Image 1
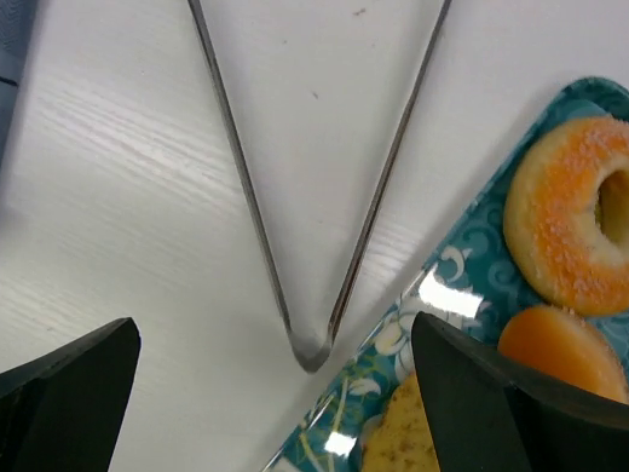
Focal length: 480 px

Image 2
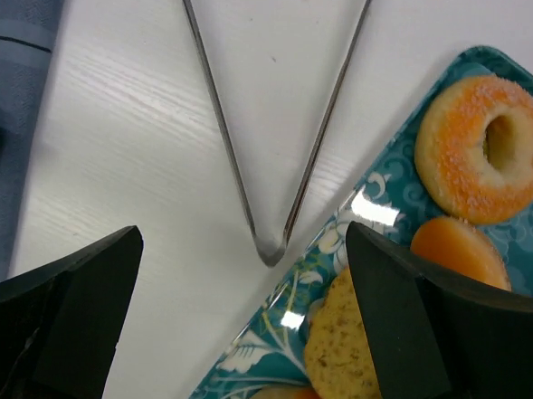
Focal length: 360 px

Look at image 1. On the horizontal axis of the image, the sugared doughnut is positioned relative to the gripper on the right.
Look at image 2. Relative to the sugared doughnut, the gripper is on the left.
